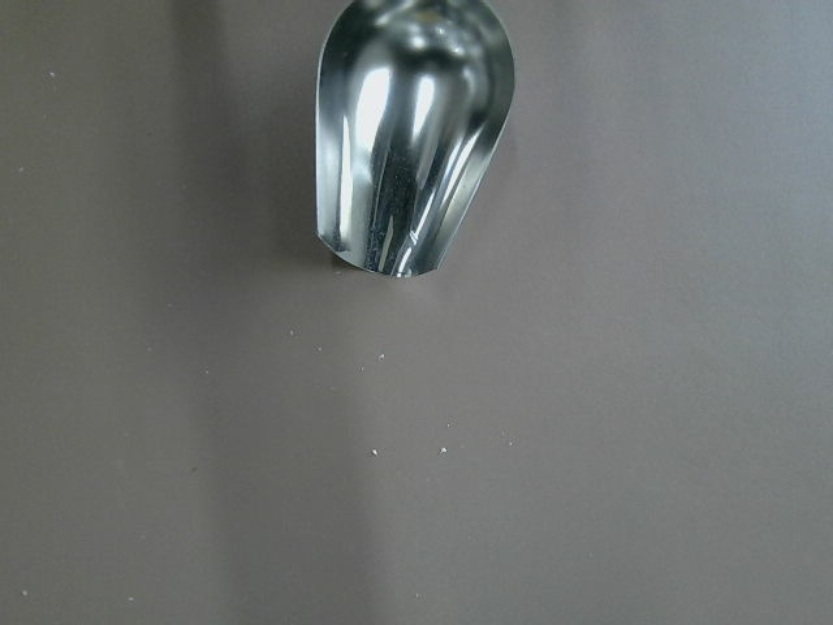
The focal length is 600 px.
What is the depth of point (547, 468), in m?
0.34
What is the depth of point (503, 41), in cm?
28.5
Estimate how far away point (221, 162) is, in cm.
34.0
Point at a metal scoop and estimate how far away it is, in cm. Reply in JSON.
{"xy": [410, 143], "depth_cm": 31.1}
